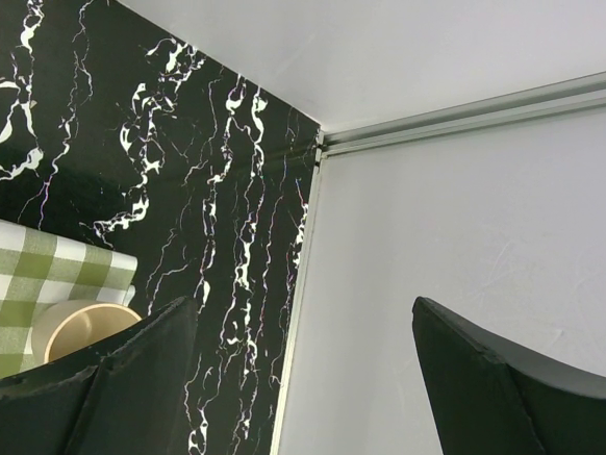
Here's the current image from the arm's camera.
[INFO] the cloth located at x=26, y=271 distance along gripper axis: 0.135 m
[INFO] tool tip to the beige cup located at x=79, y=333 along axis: 0.113 m
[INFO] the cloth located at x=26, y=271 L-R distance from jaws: Left by 0.245 m
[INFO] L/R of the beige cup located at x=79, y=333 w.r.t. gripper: Left
